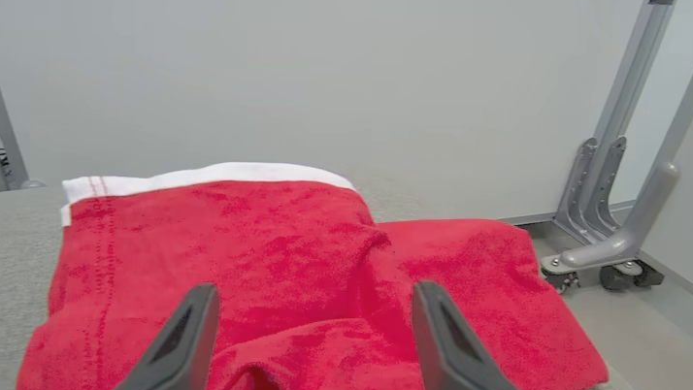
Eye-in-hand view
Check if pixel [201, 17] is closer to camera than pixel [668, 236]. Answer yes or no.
yes
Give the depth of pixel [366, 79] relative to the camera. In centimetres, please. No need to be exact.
78 cm
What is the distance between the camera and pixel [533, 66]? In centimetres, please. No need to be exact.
88 cm
